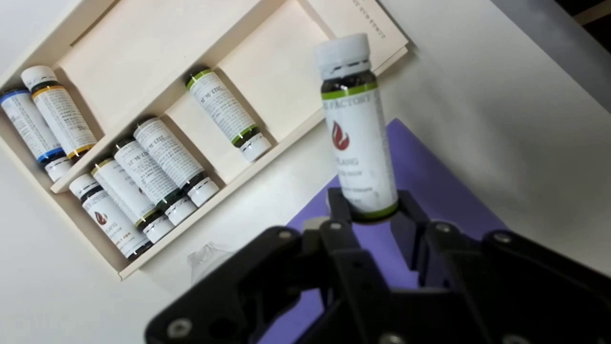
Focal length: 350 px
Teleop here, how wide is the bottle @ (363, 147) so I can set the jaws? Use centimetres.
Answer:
2.3 cm
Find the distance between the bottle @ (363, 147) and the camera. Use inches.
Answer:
5.7 in
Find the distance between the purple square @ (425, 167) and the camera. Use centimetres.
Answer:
27.6 cm
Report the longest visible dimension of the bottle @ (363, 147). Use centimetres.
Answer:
7.6 cm
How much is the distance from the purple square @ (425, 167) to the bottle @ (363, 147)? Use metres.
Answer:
0.149 m
